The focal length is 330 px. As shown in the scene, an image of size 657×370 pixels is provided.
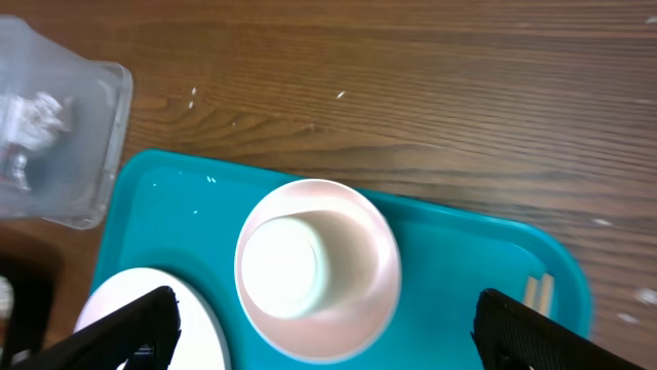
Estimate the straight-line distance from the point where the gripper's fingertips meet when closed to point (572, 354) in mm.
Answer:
57

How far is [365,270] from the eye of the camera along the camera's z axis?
206mm

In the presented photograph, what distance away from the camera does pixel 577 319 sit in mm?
200

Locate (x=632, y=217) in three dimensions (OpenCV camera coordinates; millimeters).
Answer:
(193, 21, 208)

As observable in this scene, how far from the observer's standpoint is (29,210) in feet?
1.22

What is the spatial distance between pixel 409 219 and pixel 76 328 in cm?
37.2

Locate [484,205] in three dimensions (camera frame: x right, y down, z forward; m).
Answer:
(0.114, 0.015, 0.238)

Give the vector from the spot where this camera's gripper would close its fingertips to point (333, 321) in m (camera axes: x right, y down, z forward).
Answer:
(0.005, 0.051, 0.113)

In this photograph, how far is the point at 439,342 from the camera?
236 mm

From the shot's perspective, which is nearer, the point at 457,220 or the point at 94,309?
the point at 457,220

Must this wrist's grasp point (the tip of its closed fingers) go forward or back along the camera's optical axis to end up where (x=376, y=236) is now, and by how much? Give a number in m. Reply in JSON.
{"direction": "forward", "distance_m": 0.115}

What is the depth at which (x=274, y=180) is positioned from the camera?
294 millimetres

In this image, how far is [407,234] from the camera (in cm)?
25.2

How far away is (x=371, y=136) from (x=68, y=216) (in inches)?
14.03

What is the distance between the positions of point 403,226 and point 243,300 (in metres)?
0.13

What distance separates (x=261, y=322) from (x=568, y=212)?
21.9cm

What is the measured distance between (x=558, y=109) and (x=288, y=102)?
211mm

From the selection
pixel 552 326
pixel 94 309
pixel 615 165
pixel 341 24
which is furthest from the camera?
pixel 94 309

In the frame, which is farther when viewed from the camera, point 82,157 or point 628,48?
point 82,157

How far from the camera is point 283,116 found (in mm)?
305

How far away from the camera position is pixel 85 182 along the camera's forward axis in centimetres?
38.1

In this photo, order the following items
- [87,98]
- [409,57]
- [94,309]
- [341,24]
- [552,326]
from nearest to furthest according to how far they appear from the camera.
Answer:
[552,326] → [409,57] → [341,24] → [94,309] → [87,98]

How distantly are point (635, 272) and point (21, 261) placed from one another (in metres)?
0.60

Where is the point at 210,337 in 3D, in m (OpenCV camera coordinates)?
(-0.100, 0.134, 0.288)

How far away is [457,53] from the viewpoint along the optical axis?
0.26 metres

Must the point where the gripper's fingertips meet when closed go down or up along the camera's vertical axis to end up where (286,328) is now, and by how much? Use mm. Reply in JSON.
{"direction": "down", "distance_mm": 61}

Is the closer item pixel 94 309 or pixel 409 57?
pixel 409 57
